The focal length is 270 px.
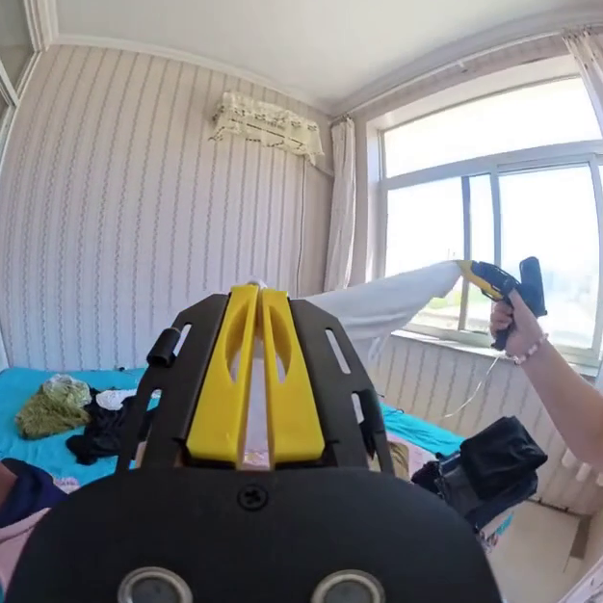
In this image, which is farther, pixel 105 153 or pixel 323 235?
pixel 323 235

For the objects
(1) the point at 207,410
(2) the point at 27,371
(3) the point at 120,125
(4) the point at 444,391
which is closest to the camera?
(1) the point at 207,410

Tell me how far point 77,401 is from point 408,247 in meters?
3.066

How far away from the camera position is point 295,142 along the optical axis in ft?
8.234

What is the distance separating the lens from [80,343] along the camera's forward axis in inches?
67.13

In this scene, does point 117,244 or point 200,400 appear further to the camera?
point 117,244

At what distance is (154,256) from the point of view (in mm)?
2009

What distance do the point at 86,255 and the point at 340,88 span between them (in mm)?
3179

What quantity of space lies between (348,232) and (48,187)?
2852mm

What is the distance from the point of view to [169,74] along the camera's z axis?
1741 mm

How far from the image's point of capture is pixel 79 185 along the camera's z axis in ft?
4.974

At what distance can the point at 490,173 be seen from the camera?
2.002 m

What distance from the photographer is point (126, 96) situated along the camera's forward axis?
1565 millimetres

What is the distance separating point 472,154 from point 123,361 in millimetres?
3703

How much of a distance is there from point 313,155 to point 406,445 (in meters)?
2.824

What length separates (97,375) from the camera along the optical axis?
1.712m

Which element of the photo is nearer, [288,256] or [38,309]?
[38,309]

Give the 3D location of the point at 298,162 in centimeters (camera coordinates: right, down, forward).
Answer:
(-0.6, -153.5, 277.6)

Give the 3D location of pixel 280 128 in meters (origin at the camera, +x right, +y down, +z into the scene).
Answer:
(-0.163, -1.708, 2.359)

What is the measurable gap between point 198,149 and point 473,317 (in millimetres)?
2886

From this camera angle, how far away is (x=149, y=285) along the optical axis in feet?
6.633

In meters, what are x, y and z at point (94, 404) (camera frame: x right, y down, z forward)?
(-1.162, 0.617, 1.209)

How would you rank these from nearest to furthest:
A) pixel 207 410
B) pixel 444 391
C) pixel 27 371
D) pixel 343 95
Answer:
pixel 207 410
pixel 27 371
pixel 444 391
pixel 343 95
